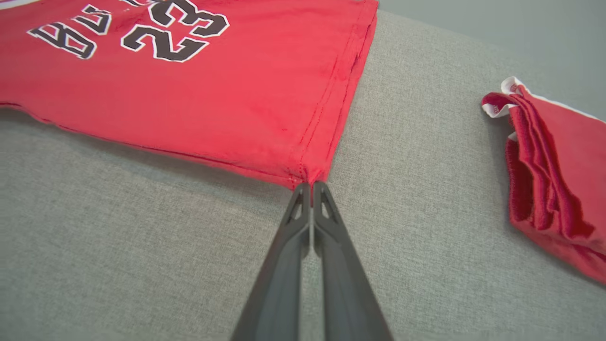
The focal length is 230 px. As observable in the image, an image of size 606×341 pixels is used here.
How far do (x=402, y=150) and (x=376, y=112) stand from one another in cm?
4.4

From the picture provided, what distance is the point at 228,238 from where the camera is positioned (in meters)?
0.164

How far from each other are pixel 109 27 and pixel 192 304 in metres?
0.277

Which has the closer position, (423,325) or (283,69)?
(423,325)

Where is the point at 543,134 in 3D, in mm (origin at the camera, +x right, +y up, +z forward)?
(188, 27, 175)

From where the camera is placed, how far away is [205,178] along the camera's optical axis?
17.7 centimetres

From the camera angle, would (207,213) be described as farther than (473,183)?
No

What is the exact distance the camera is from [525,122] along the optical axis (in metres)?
0.187

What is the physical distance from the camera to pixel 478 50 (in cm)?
29.6

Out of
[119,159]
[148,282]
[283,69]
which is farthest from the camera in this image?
[283,69]

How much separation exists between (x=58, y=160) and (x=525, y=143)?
372 mm

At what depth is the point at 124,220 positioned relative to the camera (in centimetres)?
16.3

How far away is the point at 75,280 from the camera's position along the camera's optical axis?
0.150 meters

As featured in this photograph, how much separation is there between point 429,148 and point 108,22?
342mm

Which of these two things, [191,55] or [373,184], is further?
[191,55]

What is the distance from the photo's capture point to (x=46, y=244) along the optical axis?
0.155m

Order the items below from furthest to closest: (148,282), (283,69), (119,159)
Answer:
(283,69)
(119,159)
(148,282)

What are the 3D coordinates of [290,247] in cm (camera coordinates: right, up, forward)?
(-0.4, -2.3, 7.0)

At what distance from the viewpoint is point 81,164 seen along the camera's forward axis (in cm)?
17.5

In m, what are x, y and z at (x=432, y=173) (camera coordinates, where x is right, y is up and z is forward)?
(0.110, -0.003, 0.198)

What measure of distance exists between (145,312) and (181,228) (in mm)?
56

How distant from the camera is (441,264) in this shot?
0.169m

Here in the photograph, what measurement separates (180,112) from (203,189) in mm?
68
